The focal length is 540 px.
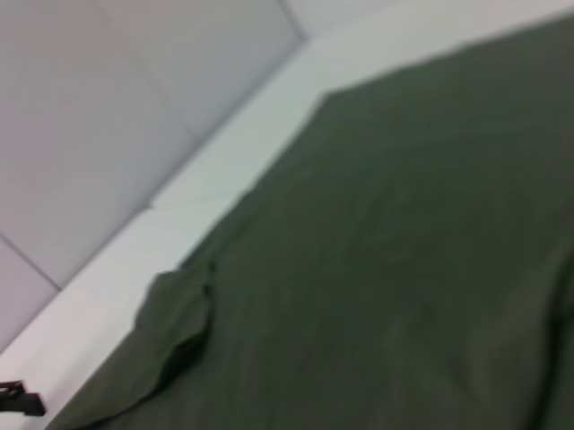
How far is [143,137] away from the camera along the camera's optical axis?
1025mm

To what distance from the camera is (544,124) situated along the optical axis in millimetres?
467

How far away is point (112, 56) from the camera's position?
98.3 cm

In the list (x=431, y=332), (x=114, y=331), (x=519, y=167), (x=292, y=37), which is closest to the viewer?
(x=431, y=332)

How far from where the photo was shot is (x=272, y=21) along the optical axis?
1.24 m

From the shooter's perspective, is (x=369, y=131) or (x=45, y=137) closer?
(x=369, y=131)

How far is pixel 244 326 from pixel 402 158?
24.0 cm

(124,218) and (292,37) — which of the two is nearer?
(124,218)

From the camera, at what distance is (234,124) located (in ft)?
3.65

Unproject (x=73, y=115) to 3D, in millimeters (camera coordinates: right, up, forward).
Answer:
(-372, 172, 932)

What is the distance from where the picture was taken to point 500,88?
22.34 inches

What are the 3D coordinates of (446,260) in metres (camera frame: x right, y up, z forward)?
(0.111, -0.032, 0.395)

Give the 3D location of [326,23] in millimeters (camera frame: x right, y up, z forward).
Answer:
(78, 438, 1241)

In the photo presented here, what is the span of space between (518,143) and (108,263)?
2.133 ft

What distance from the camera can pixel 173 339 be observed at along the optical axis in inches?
21.36

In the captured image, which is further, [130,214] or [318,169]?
[130,214]

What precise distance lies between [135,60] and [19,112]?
0.24 metres

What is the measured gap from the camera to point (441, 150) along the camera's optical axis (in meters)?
0.53

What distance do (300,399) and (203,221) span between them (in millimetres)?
443

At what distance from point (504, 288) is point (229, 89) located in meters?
0.93

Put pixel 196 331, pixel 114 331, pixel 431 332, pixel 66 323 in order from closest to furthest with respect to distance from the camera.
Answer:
1. pixel 431 332
2. pixel 196 331
3. pixel 114 331
4. pixel 66 323

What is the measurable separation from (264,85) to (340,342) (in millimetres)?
930

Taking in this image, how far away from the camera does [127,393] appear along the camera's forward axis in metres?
0.52
